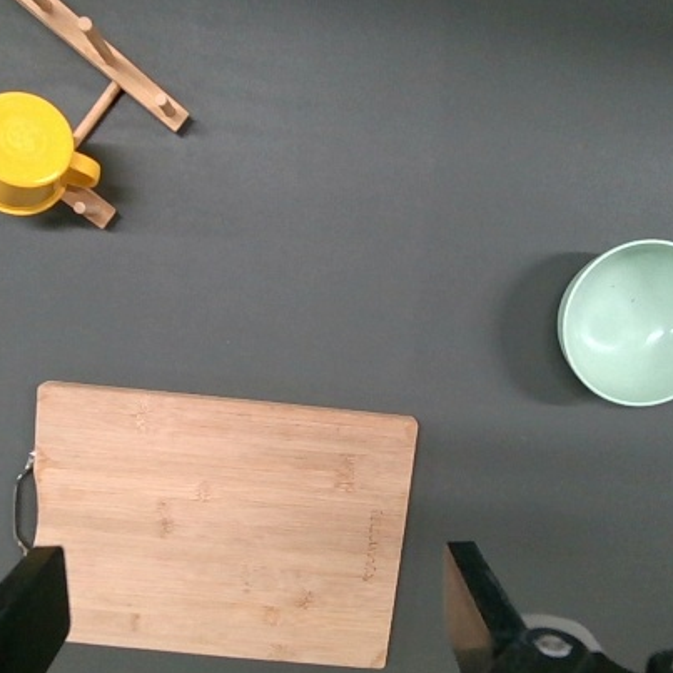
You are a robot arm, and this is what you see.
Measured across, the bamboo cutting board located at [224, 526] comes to 32.5 cm.
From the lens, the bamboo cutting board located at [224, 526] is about 57.6 cm away.
